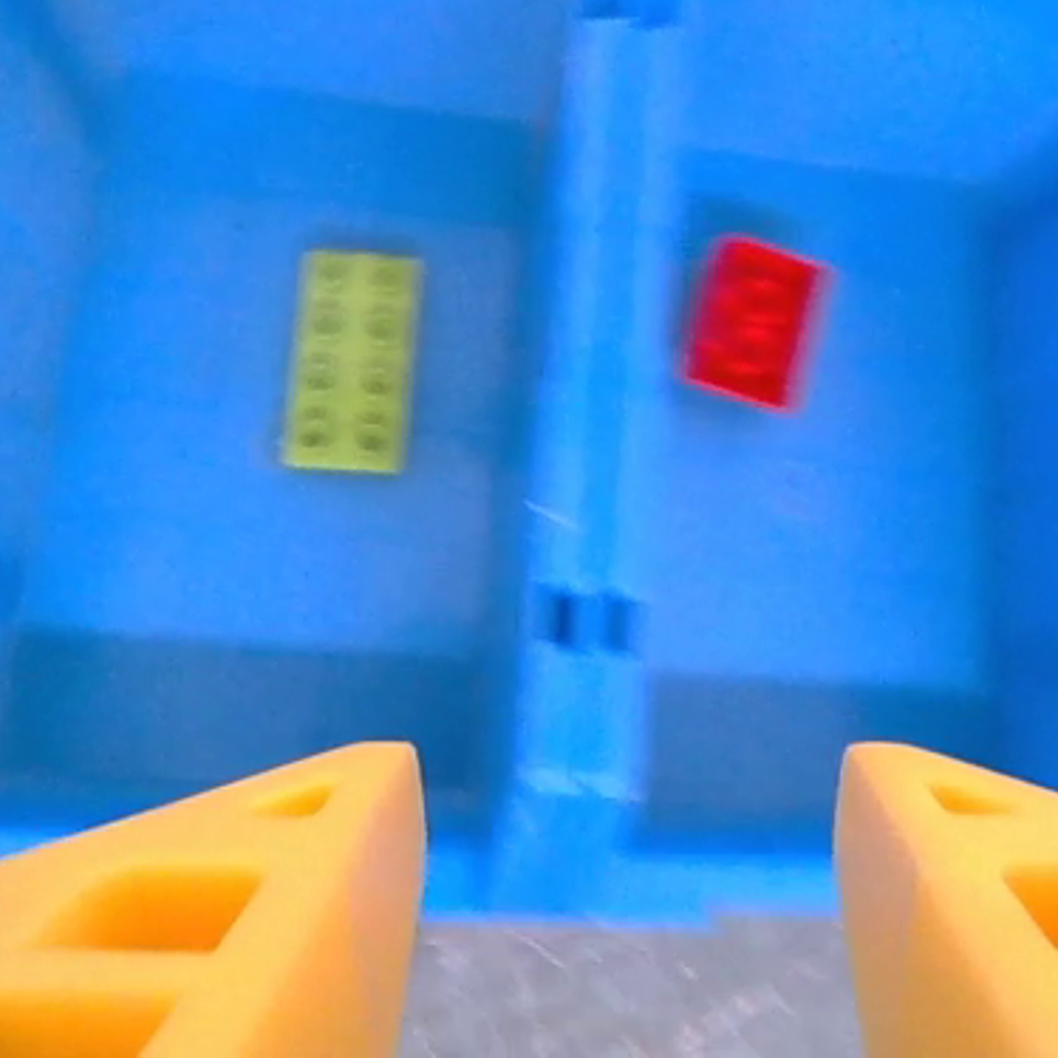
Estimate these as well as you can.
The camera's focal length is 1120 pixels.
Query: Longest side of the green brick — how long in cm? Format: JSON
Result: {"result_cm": 6.4}
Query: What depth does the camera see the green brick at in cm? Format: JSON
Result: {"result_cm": 31.6}
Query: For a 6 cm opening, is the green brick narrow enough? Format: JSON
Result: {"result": true}
